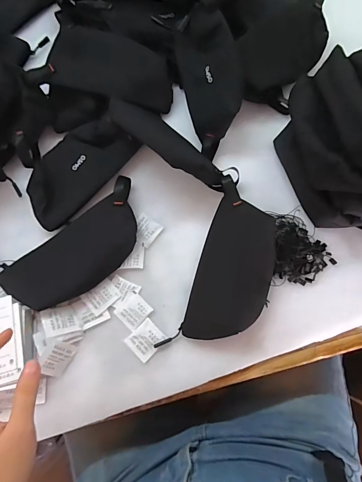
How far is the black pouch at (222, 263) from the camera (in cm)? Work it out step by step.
Edge pixels: (227, 174), (156, 347)
Actual size: about 25.1 cm
Size in the image = sqrt((227 - 156)^2 + (347 - 174)^2) = 187 px
Focal length: about 320 px
Depth = focal length * actual size / size in the image = 320 * 25.1 / 187 = 43.0 cm
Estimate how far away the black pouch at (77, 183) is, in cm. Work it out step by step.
Edge pixels: (36, 219), (125, 133)
Actual size: about 18.8 cm
Size in the image = sqrt((125 - 36)^2 + (219 - 133)^2) = 124 px
Depth = focal length * actual size / size in the image = 320 * 18.8 / 124 = 48.5 cm
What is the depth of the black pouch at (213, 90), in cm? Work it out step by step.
Edge pixels: (187, 13), (215, 154)
Actual size: about 21.5 cm
Size in the image = sqrt((215 - 187)^2 + (154 - 13)^2) = 144 px
Depth = focal length * actual size / size in the image = 320 * 21.5 / 144 = 47.8 cm
